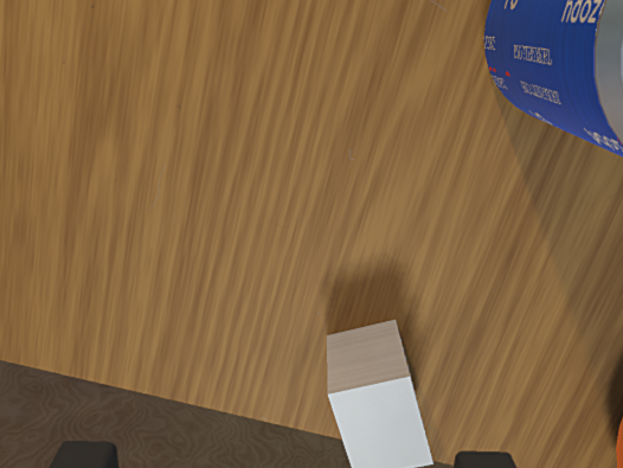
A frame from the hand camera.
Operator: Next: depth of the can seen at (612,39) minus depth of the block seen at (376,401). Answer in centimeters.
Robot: -10.6 cm
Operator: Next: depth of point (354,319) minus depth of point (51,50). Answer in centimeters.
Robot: 4.2 cm
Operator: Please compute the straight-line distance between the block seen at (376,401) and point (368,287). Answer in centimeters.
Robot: 5.7 cm
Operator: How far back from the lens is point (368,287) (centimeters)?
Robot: 28.1 cm
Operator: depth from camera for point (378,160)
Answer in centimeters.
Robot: 26.0 cm
